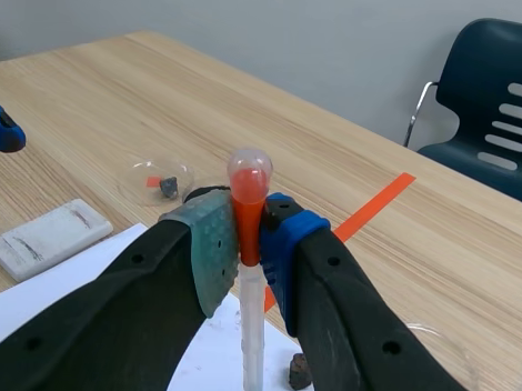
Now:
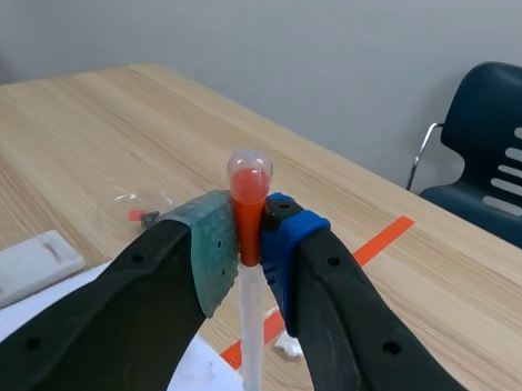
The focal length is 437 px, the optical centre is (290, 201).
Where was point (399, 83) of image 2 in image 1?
[394, 43]
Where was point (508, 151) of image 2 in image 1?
[501, 107]
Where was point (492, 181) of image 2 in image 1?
[486, 137]
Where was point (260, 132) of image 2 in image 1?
[263, 97]
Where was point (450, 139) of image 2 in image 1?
[445, 97]
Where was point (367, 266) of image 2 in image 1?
[372, 221]
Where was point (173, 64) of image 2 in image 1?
[168, 32]
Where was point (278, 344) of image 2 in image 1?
hidden
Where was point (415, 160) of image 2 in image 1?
[412, 119]
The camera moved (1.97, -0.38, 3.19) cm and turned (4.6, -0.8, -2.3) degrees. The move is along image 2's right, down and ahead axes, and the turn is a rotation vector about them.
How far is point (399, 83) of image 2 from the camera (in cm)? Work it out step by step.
Match in image 1: (394, 43)
Lens distortion: small
Without the rotation = (394, 43) rotated by (-4.6, 0.8, 2.3) degrees = (403, 85)
Parallax in x = 403 − 399 = 4 px, too small to triangulate
Depth by eye ≈ 111.3 cm
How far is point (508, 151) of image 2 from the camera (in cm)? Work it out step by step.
Match in image 1: (501, 107)
Lens distortion: small
Without the rotation = (501, 107) rotated by (-4.6, 0.8, 2.3) degrees = (509, 151)
Parallax in x = 509 − 508 = 1 px, too small to triangulate
Depth by eye ≈ 104.5 cm
